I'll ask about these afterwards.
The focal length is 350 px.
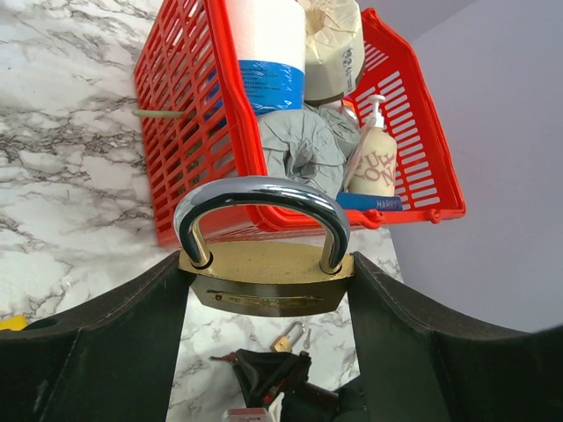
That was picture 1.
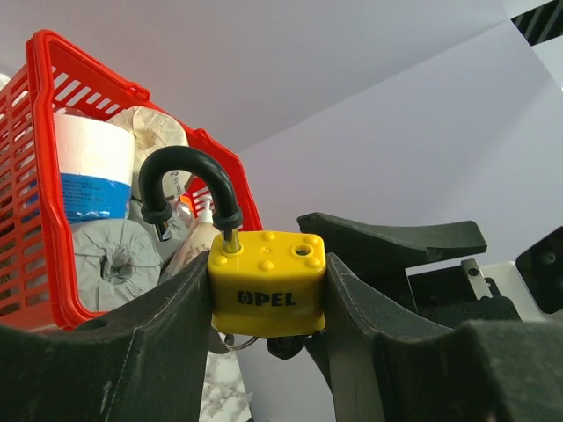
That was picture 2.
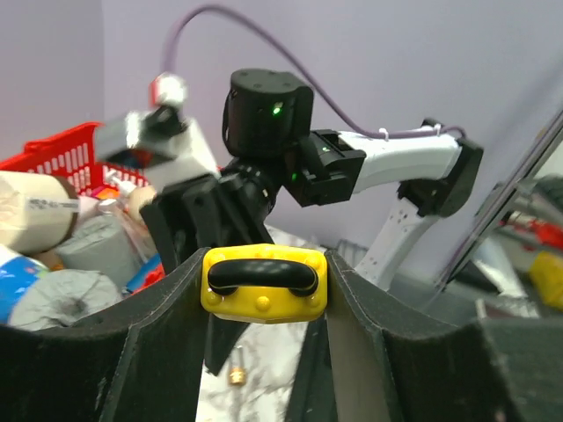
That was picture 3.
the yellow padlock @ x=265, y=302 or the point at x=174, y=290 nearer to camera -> The point at x=174, y=290
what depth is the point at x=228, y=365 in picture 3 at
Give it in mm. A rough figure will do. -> 608 mm
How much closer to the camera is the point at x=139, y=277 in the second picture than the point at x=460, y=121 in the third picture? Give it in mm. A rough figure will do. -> 378 mm
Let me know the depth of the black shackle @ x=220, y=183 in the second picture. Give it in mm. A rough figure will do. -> 111 mm
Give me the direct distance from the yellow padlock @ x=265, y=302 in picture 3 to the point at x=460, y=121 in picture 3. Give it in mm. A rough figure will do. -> 774 mm
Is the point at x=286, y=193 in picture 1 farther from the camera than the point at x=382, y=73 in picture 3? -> No
